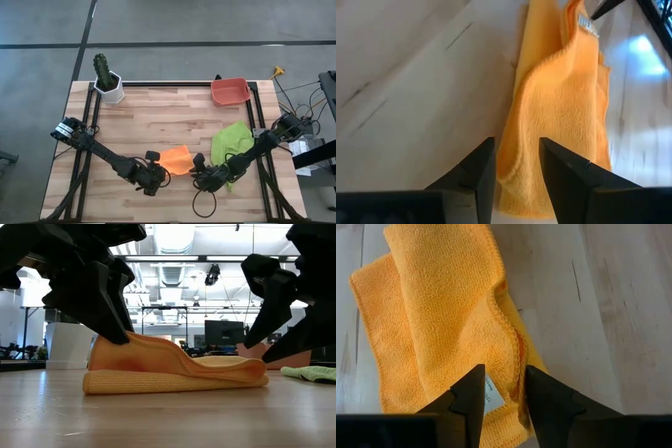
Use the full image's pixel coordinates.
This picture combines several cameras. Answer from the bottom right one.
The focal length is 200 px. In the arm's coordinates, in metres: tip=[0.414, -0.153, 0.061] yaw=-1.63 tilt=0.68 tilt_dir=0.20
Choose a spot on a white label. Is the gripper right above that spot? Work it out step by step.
White label: at (496, 399)
Going straight down, the gripper lands at: (505, 373)
Offset right in the picture ≈ -0.007 m
Offset up in the picture ≈ -0.013 m
Picture right, in the arm's axes = (cos(yaw), sin(yaw)) = (cos(-1.63), sin(-1.63)) = (-0.059, -0.998)
Picture up, in the arm's axes = (-sin(yaw), cos(yaw)) = (0.998, -0.059)
Move = offset right × picture right + offset up × picture up = -0.007 × (-0.059, -0.998) + (-0.013) × (0.998, -0.059) = (-0.013, 0.008) m
Target = tip + move = (0.414, -0.153) + (-0.013, 0.008) = (0.401, -0.145) m
Distance to move = √((-0.013)² + 0.008²) = 0.015 m
Lined up (within 0.02 m)? 0.015 < 0.02, so yes
